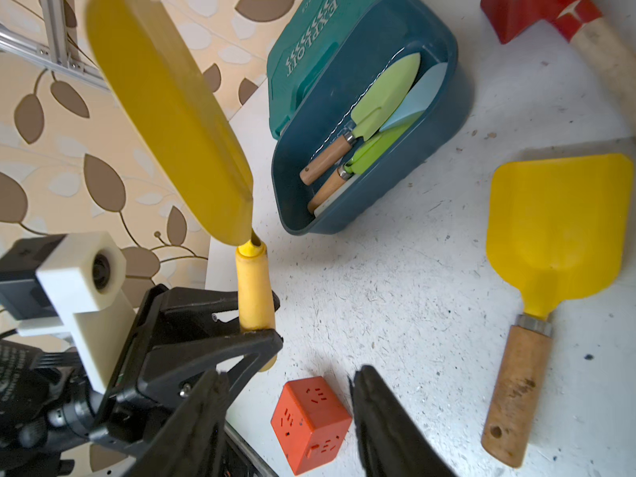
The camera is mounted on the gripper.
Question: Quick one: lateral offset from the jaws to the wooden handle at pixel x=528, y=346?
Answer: right 157 millimeters

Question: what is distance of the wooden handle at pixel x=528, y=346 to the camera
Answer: 173 millimeters

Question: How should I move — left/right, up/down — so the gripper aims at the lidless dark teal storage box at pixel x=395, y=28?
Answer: right 118 millimeters, up 144 millimeters

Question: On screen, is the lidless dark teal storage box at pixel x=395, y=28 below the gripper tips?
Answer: no

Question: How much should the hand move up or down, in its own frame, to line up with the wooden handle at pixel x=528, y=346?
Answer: down 51 millimeters

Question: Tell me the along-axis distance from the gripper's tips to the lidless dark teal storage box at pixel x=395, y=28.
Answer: 290 millimeters

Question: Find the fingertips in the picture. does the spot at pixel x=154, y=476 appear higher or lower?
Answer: lower

